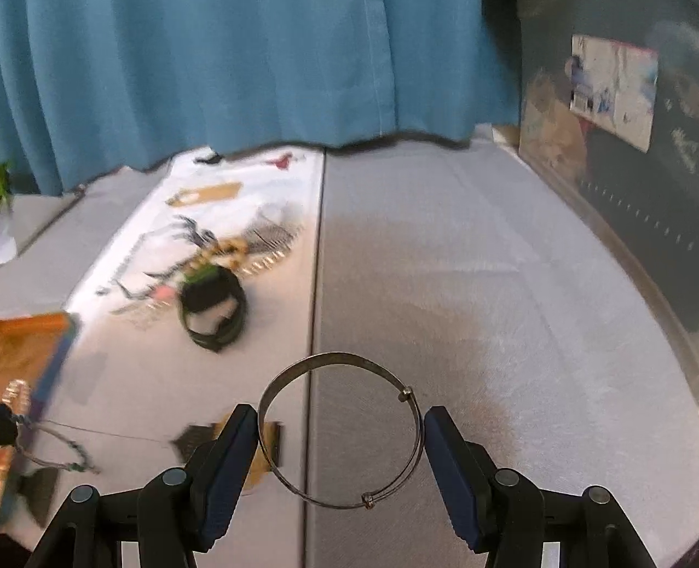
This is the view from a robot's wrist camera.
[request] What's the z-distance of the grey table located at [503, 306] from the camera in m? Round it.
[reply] It's 0.26 metres away.
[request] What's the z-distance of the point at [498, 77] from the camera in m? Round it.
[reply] 0.49 metres or so.
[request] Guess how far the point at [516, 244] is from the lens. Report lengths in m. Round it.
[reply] Its depth is about 0.33 metres.
